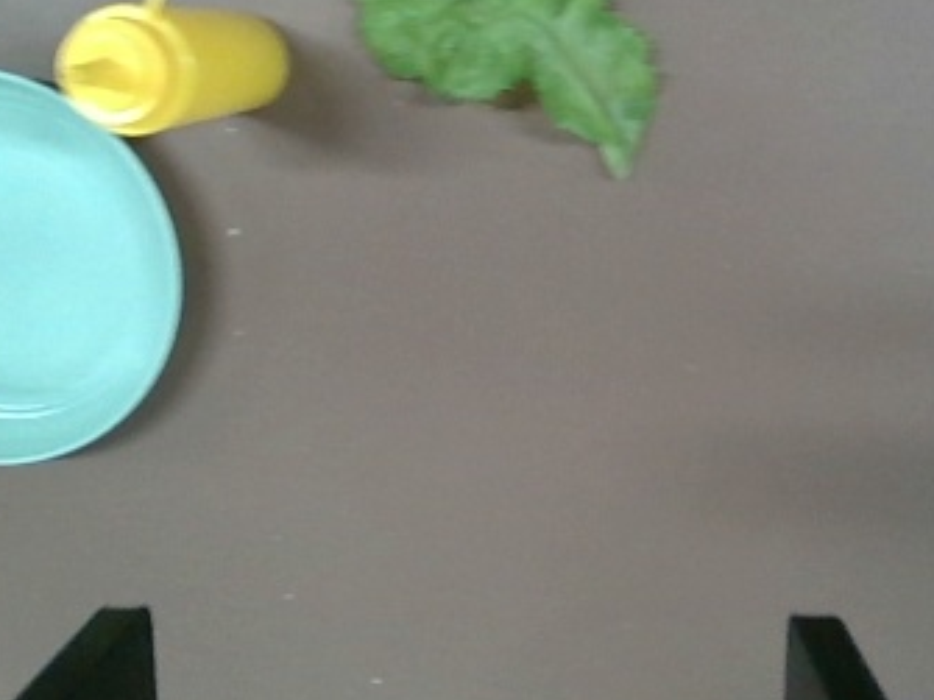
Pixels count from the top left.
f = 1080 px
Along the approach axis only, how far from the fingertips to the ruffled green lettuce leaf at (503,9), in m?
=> Roughly 0.364 m.
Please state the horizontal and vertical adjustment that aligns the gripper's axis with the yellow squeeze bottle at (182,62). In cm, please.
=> Go 12.2 cm to the left and 10.0 cm up.
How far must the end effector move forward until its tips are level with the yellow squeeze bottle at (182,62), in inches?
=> 9.7 in or so.
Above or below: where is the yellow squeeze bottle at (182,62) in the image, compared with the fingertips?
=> In the image, the yellow squeeze bottle at (182,62) is above the fingertips.
